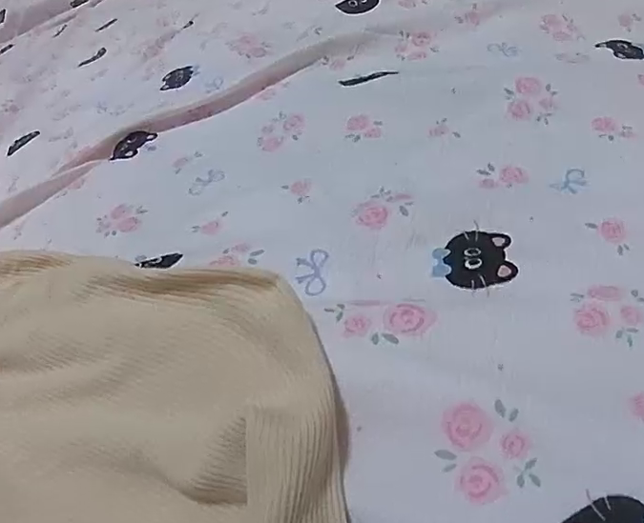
The depth at point [529, 198] is 0.224 meters.
Looking at the cream ribbed sweater at pixel [73, 441] and point [114, 116], the camera sits closer to the cream ribbed sweater at pixel [73, 441].
Relative to the camera, point [253, 486] sits at a depth of 0.154 meters.
Seen from the camera, point [153, 48] lies further off than point [441, 225] by about 0.262 meters.
Relative to the camera, point [633, 348] sits at a depth of 0.158 meters.
